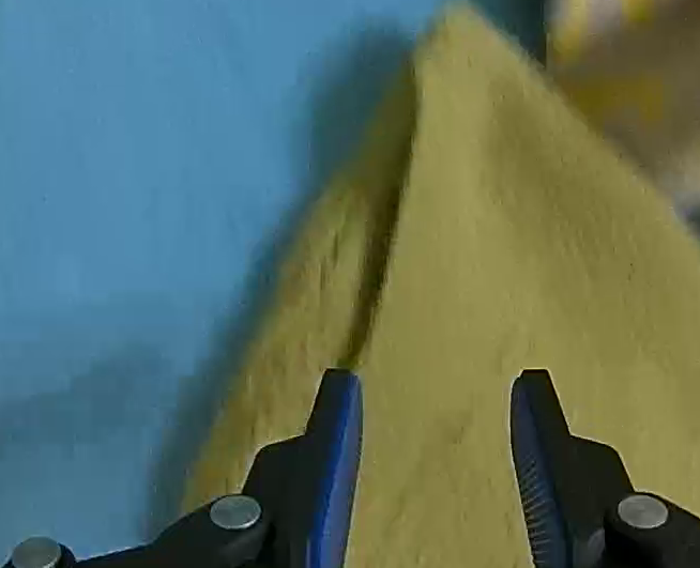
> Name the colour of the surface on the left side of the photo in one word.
Blue
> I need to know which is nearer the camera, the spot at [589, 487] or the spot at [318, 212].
The spot at [589, 487] is closest.
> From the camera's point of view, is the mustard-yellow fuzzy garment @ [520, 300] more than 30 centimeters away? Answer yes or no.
no
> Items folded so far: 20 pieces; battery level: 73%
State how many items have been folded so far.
20 pieces
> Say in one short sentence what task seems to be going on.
The gripper seems to be about to grasp or fold a piece of cloth.
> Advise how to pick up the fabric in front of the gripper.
Pinch a fold or edge of the fabric gently between the jaws and lift slowly.
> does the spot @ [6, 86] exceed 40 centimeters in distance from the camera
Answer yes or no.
no
